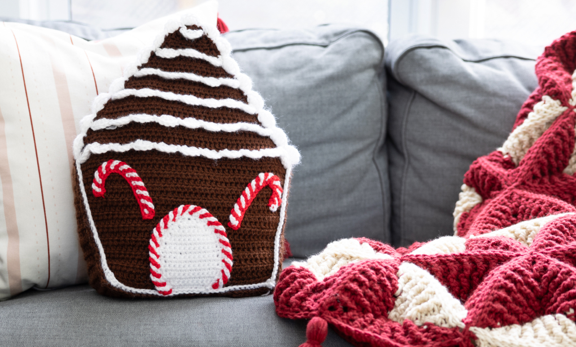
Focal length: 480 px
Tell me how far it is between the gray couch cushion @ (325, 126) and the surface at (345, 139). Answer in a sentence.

A straight line from the gray couch cushion @ (325, 126) to the surface at (345, 139) would be 0.05 m long.

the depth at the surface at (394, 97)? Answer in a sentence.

Measured from the camera, the surface at (394, 97) is 1.08 m away.

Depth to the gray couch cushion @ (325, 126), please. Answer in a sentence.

From where the picture was taken, the gray couch cushion @ (325, 126) is about 0.99 m away.

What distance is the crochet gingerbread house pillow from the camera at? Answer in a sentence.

The z-distance from the camera to the crochet gingerbread house pillow is 0.67 m.

